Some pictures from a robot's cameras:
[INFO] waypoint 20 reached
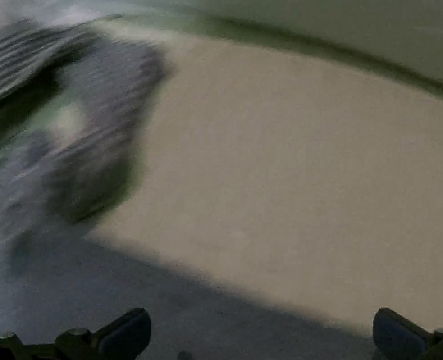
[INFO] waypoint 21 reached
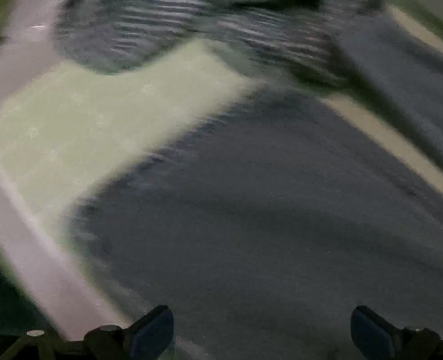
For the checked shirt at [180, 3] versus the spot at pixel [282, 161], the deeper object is the checked shirt at [180, 3].
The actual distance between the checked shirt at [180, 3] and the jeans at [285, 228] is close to 23 centimeters.
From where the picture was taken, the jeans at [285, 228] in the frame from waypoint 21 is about 21 centimeters away.
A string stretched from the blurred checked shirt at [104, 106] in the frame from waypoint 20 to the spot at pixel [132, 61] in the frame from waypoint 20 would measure 6 centimeters.
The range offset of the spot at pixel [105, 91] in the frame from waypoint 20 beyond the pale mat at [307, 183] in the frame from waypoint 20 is 6 centimeters.
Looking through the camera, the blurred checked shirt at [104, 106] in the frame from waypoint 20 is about 30 centimeters away.
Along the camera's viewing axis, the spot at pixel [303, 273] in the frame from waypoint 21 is 19 centimeters out.
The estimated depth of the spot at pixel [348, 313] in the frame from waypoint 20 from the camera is 18 centimeters.
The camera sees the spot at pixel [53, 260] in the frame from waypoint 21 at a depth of 18 centimeters.
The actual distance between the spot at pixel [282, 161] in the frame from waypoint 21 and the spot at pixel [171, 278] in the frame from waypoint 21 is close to 11 centimeters.
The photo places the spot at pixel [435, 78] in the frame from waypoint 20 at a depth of 30 centimeters.
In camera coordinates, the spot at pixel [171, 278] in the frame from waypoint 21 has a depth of 18 centimeters.
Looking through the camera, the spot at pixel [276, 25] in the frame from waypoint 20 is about 36 centimeters away.
